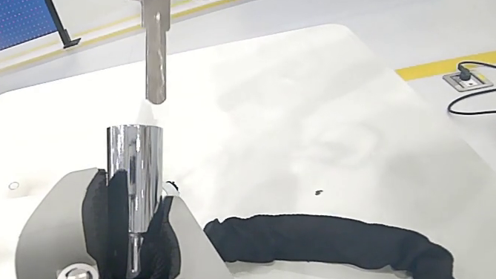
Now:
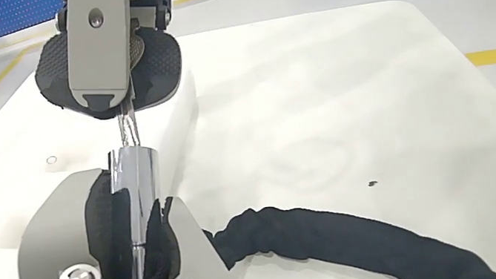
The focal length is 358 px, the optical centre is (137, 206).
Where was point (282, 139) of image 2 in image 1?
[239, 155]
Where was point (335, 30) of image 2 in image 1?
[281, 51]
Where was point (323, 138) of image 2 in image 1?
[276, 152]
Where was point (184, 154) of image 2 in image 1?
hidden
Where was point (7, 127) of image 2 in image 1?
out of view
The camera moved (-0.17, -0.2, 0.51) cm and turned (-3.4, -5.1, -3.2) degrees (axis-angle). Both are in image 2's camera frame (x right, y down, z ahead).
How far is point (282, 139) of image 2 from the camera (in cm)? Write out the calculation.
Same point in image 1: (239, 155)
Lens distortion: small
With the camera's turn undone = (239, 155) rotated by (3.4, 5.1, 3.2) degrees = (279, 138)
Shift in x = 279 - 282 = -3 px, too small to triangulate
Estimated depth ≈ 32.9 cm
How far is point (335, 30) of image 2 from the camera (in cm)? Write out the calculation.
Same point in image 1: (281, 51)
Lens distortion: too large to triangulate
Estimated depth ≈ 45.2 cm
